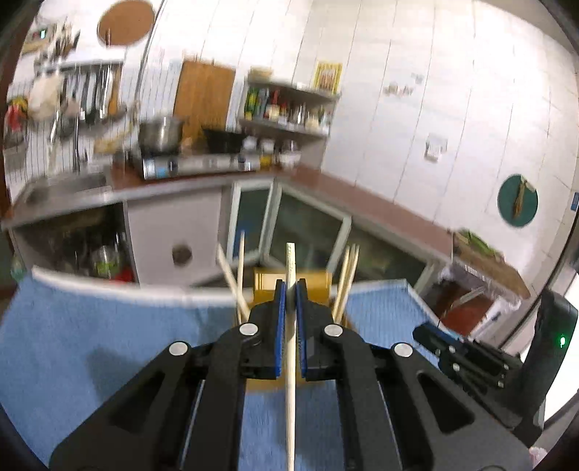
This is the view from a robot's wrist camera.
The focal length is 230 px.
Give a pixel on a pale chopstick, and its distance along the optical axis in centimeters.
(290, 382), 10.3 cm
Where in the image do you see a kitchen counter, and how far from the camera (in centimeters)?
(363, 203), 127.2 cm
Point to a yellow slotted utensil caddy, then give the depth in centimeters.
(316, 285), 29.2 cm
